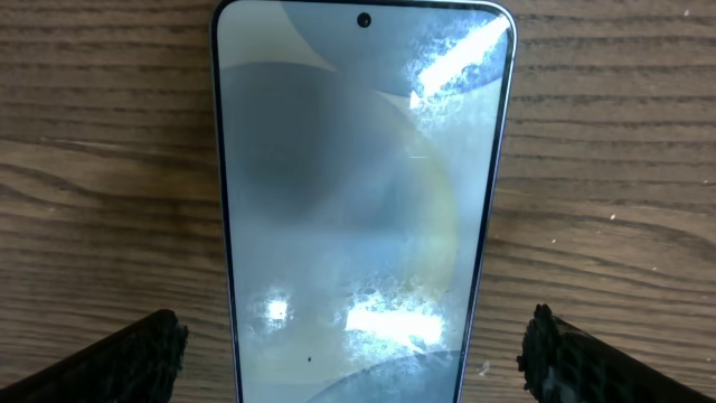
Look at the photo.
Question: I need the actual distance from the spot at (105,378) to the spot at (382,108), not the on-screen one. Answer in m.
Answer: 0.082

Question: Which one's further back, the spot at (172,101) or the spot at (105,378)?
Answer: spot at (172,101)

Question: distance camera the spot at (651,371)
Answer in m.
Answer: 0.065

Question: Estimate how far from the lens the spot at (405,69) is. Answer in m.
Answer: 0.089

Question: For this image, determine the depth of the spot at (382,108). Answer in m.
Answer: 0.092

Question: Looking at this photo, what's the depth of the spot at (265,27), in m?
Answer: 0.086

